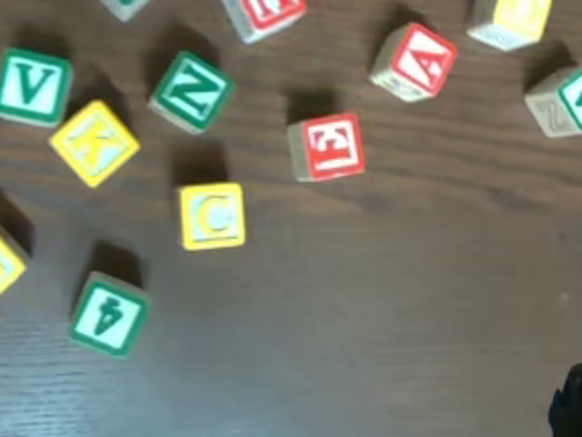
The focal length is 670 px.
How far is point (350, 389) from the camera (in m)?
0.364
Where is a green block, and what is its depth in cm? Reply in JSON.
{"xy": [190, 96], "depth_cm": 31.9}
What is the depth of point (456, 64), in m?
0.382
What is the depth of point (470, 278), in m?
0.381
